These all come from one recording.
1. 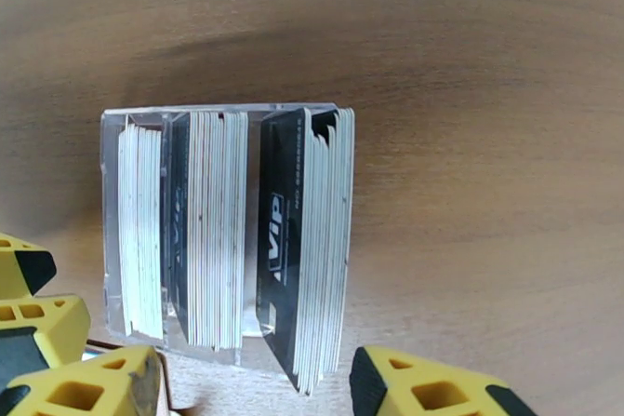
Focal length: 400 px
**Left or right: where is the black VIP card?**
Left.

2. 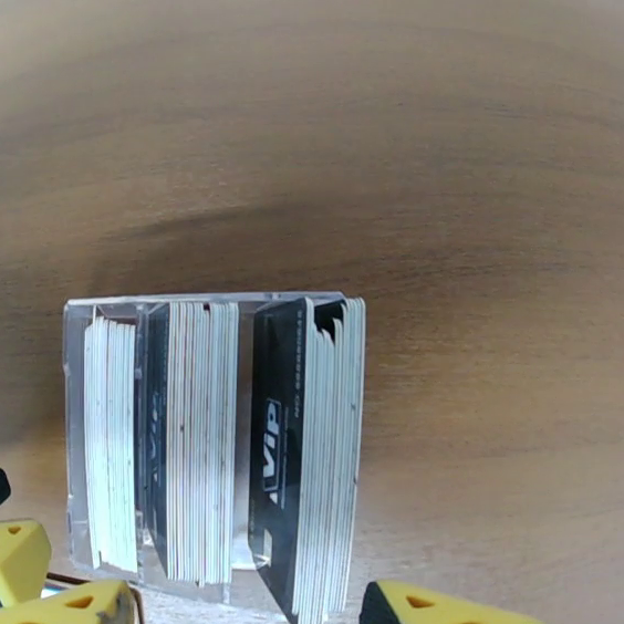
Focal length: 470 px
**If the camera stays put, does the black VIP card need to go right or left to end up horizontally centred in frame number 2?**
Right.

